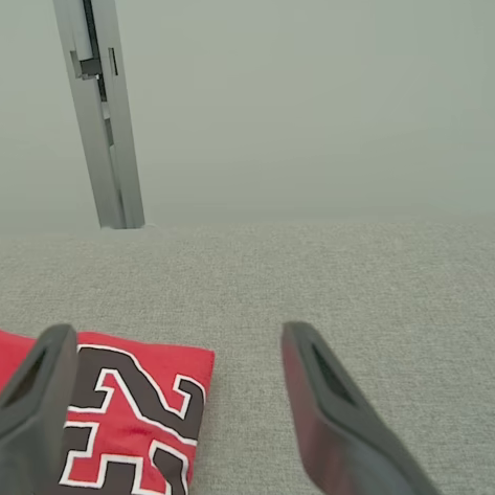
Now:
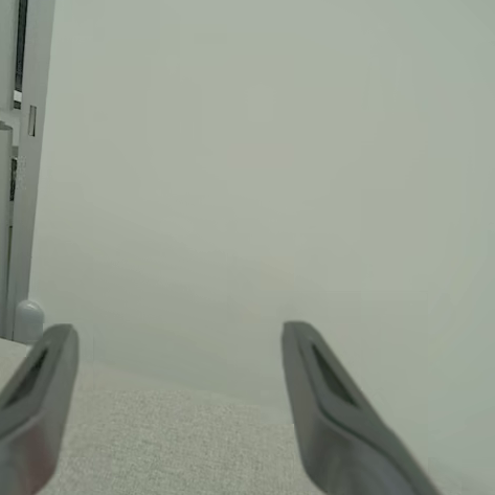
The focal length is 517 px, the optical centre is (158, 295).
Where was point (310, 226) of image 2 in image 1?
[378, 70]
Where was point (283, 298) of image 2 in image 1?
[370, 146]
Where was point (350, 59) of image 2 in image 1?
out of view
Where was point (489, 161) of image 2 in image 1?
out of view
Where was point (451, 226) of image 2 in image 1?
out of view
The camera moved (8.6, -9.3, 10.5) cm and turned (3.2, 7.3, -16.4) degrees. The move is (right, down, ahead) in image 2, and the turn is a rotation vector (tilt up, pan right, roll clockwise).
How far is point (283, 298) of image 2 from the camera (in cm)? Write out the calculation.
In image 1: (370, 146)
Lens distortion: small
Without the rotation = (370, 146) rotated by (-3.2, -7.3, 16.4) degrees = (322, 235)
Shift in y = 235 − 298 = -63 px
Pixels from centre = 235 − 295 = -60 px
Depth = (focal length × move down − pixels from centre × move ahead) ÷ shift = (517 × (-9.3) − (-60) × 10.5) ÷ (-63) = (-4808.1 − (-630)) ÷ (-63) = -4178.1 ÷ (-63) = 66.3 cm
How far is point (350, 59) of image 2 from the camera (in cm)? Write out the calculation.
In image 1: out of view, so can't triangulate
Depth ≈ 52.7 cm
